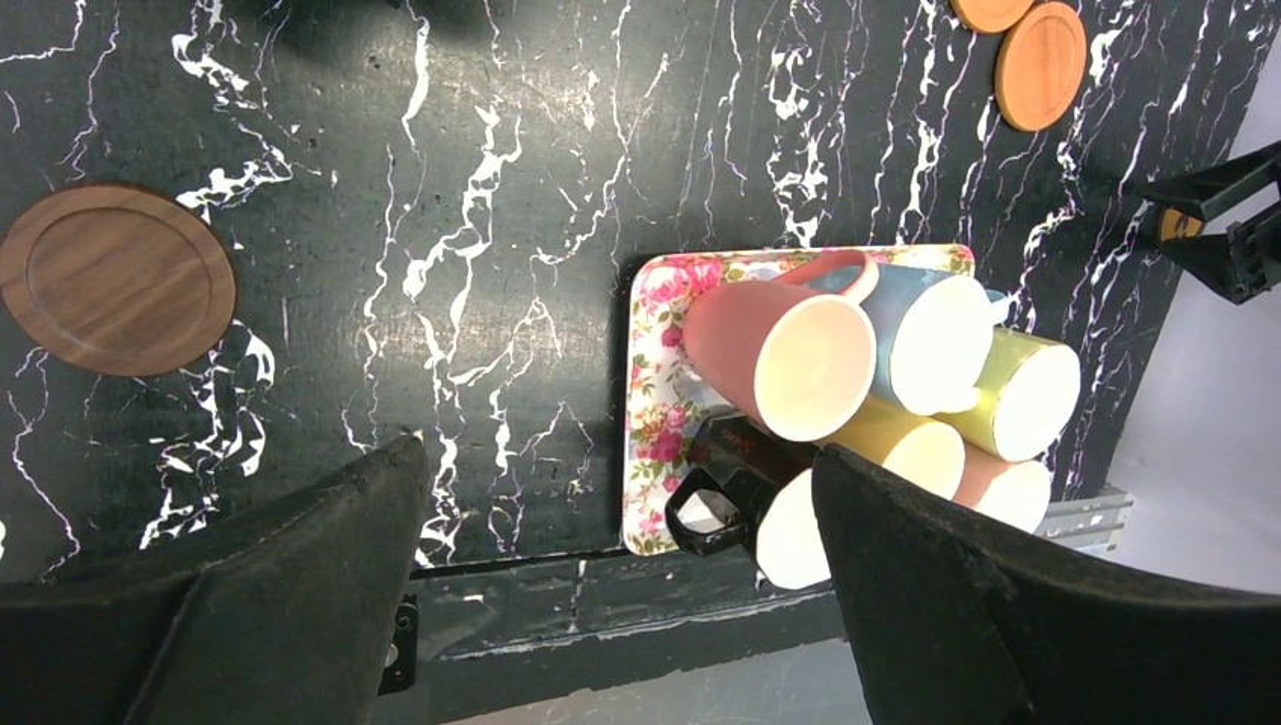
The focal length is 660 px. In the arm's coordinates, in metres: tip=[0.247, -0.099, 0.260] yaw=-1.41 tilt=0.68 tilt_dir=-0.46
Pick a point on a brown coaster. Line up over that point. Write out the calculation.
Brown coaster: at (118, 278)
Where the gripper would land: (433, 268)
Error right in the picture ≈ -0.143 m
Error up in the picture ≈ 0.008 m
Picture right, in the arm's axes = (cos(yaw), sin(yaw)) = (cos(-1.41), sin(-1.41)) = (0.160, -0.987)
Picture up, in the arm's axes = (-sin(yaw), cos(yaw)) = (0.987, 0.160)
Move = error right * picture right + error up * picture up = -0.143 * (0.160, -0.987) + 0.008 * (0.987, 0.160) = (-0.015, 0.142) m
Target = tip + move = (0.247, -0.099) + (-0.015, 0.142) = (0.232, 0.043) m
Distance to move = sqrt((-0.015)^2 + 0.142^2) = 0.143 m
Lined up to begin with (within 0.02 m)? 0.143 >= 0.02, so no
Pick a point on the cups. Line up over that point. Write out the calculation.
Cups: at (777, 352)
Where the gripper would land: (433, 268)
Error right in the picture ≈ 0.153 m
Error up in the picture ≈ -0.038 m
Picture right, in the arm's axes = (cos(yaw), sin(yaw)) = (cos(-1.41), sin(-1.41)) = (0.160, -0.987)
Picture up, in the arm's axes = (-sin(yaw), cos(yaw)) = (0.987, 0.160)
Move = error right * picture right + error up * picture up = 0.153 * (0.160, -0.987) + (-0.038) * (0.987, 0.160) = (-0.013, -0.157) m
Target = tip + move = (0.247, -0.099) + (-0.013, -0.157) = (0.234, -0.256) m
Distance to move = sqrt((-0.013)^2 + (-0.157)^2) = 0.158 m
Lined up to begin with (within 0.02 m)? 0.158 >= 0.02, so no
